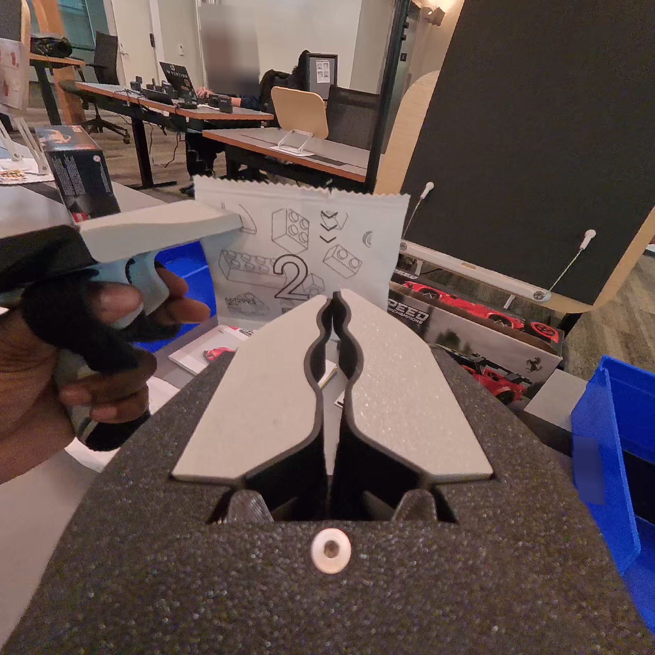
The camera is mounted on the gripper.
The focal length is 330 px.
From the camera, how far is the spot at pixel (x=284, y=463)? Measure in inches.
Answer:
Approximately 2.7 inches
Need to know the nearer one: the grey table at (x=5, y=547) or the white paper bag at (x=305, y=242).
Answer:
The white paper bag
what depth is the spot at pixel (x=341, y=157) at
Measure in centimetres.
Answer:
Approximately 195.4 centimetres
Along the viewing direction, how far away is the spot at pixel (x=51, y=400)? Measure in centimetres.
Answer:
Approximately 16.9 centimetres
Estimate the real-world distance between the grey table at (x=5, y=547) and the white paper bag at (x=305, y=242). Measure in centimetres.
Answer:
Approximately 35.1 centimetres
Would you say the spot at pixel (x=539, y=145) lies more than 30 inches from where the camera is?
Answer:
No
